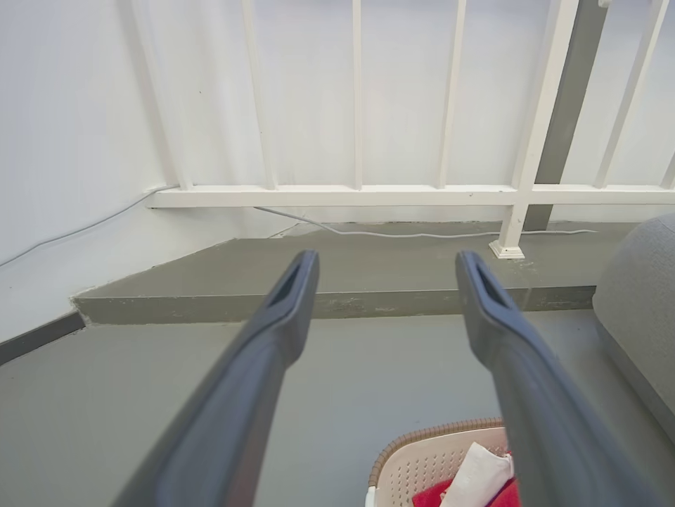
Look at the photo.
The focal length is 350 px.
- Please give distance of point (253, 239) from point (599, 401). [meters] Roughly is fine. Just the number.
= 0.87
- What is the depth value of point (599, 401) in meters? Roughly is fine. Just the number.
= 0.57
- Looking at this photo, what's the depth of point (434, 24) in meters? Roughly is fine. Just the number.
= 0.80
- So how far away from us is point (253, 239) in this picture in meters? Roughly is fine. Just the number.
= 0.97
